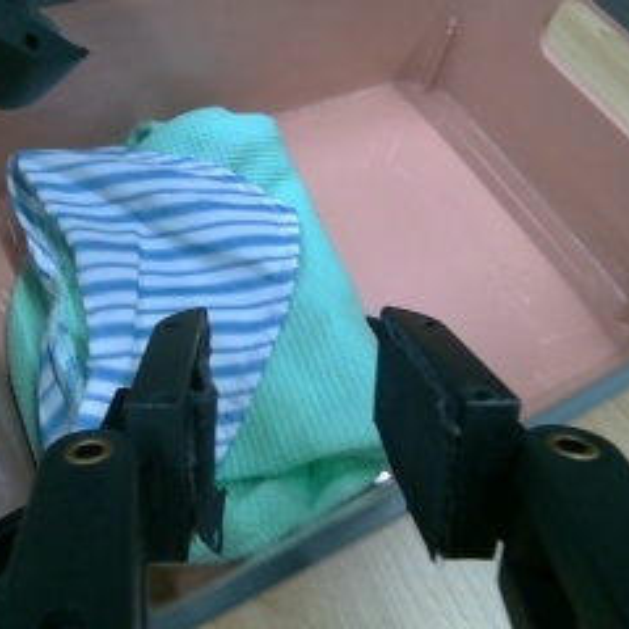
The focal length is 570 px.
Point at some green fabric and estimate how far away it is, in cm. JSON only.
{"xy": [305, 457], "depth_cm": 17.8}
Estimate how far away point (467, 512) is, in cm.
7.7
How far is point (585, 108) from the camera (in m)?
0.237
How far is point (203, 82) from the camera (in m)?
0.246
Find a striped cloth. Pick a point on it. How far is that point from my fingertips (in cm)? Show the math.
Where the fingertips would meet: at (290, 347), depth: about 11.2 cm
Striped cloth: at (158, 237), depth: about 20.9 cm
Ahead = object depth - fingertip depth = 20.9 - 11.2 = 9.7 cm
Right of the fingertips: about -4.1 cm
Down from the fingertips: about -3.5 cm
Straight-line distance = sqrt(ahead^2 + right^2 + down^2) = sqrt(9.7^2 + (-4.1)^2 + (-3.5)^2) = 11.1 cm
